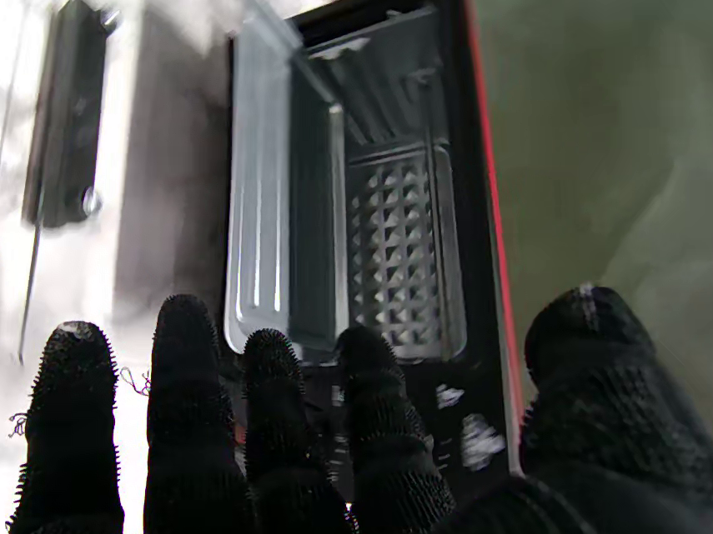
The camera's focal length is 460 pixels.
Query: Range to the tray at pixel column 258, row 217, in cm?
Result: 27 centimetres
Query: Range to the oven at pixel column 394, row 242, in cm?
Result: 47 centimetres
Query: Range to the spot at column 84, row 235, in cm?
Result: 22 centimetres
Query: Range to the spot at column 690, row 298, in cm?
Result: 60 centimetres
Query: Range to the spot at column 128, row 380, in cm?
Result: 24 centimetres
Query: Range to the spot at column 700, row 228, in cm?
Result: 62 centimetres
